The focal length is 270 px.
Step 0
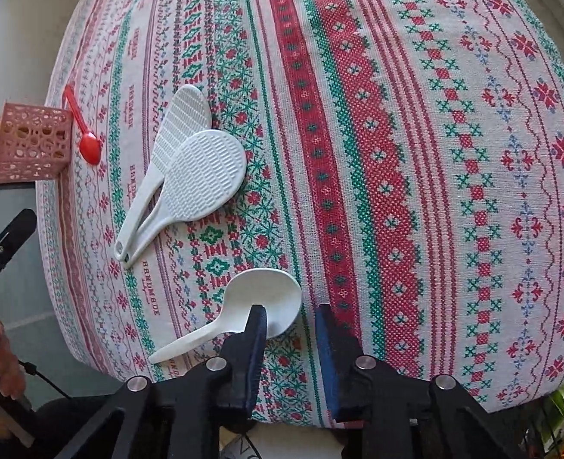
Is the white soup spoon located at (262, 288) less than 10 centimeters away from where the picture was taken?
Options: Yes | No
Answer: No
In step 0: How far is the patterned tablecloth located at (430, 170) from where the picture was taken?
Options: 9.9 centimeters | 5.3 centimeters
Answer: 9.9 centimeters
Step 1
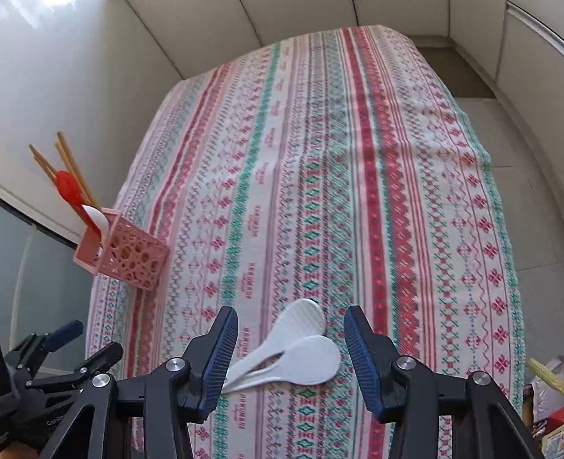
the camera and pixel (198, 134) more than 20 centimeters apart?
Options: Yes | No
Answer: Yes
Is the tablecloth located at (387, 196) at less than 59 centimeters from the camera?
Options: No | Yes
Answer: Yes
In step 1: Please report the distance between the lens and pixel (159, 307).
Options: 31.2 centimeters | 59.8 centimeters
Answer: 31.2 centimeters
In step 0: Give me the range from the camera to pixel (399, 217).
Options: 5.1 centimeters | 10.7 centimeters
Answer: 10.7 centimeters
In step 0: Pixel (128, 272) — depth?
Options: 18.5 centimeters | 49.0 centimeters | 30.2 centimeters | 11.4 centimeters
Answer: 18.5 centimeters
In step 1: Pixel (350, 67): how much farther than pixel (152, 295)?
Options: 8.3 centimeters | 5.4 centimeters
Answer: 8.3 centimeters
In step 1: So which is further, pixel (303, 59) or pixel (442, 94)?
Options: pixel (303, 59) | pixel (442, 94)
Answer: pixel (303, 59)
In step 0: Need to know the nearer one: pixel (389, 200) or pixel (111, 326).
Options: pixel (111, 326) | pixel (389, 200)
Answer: pixel (389, 200)
